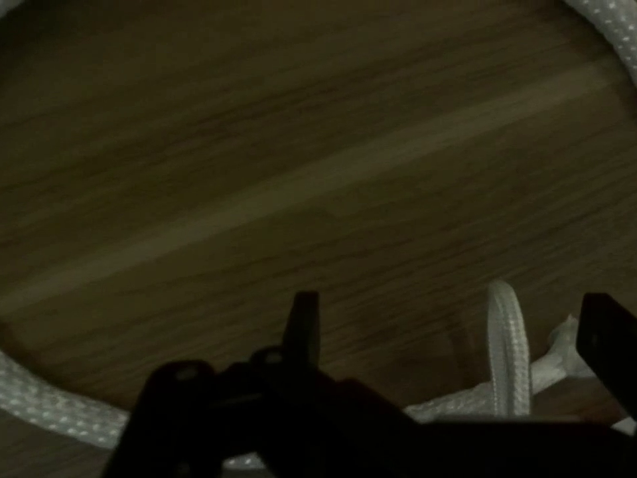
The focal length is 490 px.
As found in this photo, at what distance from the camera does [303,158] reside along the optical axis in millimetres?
176

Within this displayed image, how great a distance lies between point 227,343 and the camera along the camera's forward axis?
0.189 meters

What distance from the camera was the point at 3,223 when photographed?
0.169 meters

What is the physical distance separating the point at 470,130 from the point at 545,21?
48mm

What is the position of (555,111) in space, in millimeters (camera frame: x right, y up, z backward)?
(92, 50, -183)

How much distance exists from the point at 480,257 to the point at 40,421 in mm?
171

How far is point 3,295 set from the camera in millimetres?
175

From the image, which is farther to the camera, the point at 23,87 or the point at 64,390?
the point at 64,390

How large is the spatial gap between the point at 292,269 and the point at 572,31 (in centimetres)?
13.9

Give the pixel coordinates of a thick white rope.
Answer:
[20,398]

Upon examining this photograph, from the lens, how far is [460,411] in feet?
0.653

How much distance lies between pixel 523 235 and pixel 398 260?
5.4 centimetres

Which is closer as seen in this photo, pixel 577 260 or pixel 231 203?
pixel 231 203

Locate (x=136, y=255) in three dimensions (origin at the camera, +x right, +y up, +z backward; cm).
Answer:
(-6.4, -0.6, -17.7)

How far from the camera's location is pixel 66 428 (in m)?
0.177

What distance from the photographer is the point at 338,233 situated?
0.184 meters

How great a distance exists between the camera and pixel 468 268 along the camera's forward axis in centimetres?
19.4
